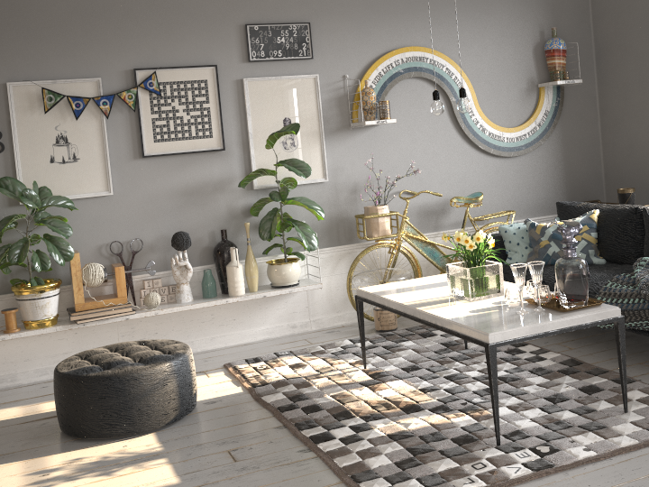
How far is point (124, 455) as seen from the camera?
12.7ft

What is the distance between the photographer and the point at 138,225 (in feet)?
18.1

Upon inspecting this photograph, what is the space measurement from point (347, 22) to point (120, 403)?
331 centimetres

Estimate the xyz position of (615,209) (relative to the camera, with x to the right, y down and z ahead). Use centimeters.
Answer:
(196, -23, 531)

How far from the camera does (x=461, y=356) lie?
486 cm

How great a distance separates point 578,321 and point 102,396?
2313 millimetres

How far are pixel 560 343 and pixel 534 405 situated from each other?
119cm

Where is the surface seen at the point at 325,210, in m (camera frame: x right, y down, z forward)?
(0.01, -0.25, 6.00)

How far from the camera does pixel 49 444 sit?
416 centimetres

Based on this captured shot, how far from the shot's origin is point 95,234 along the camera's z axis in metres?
5.43

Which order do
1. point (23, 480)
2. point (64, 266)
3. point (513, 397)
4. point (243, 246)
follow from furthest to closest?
point (243, 246) → point (64, 266) → point (513, 397) → point (23, 480)

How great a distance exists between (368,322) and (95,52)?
276 cm

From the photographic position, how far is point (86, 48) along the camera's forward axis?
529cm

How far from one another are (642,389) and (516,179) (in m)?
2.88

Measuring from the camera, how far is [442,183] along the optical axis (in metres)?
6.33

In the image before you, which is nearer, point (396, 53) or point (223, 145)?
point (223, 145)

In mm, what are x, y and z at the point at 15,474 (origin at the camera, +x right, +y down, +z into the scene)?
(-1404, 1046, 3787)

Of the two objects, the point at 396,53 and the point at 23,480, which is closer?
the point at 23,480

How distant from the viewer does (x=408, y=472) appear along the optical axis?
3.30 metres

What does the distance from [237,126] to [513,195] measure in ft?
7.90

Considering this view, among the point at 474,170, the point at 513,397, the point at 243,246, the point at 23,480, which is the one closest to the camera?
the point at 23,480

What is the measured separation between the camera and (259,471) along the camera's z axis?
3.54m

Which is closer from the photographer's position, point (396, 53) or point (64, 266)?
point (64, 266)
